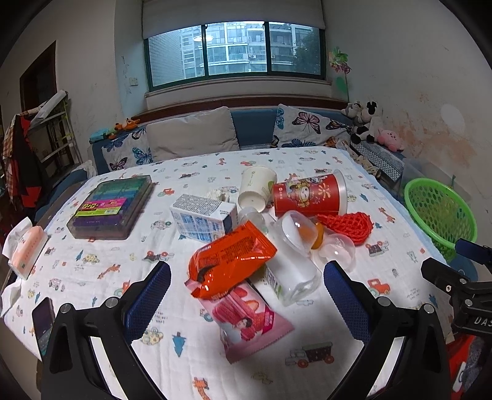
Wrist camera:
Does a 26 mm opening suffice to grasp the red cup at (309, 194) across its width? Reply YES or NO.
NO
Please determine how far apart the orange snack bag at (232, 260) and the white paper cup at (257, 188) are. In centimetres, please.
~16.2 cm
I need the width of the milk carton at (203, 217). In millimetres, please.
About 73 mm.
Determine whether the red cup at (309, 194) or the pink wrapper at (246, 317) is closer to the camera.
The pink wrapper, I think.
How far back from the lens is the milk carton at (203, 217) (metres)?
Approximately 0.269 m.
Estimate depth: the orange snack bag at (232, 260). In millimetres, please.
The orange snack bag at (232, 260) sits about 209 mm away.
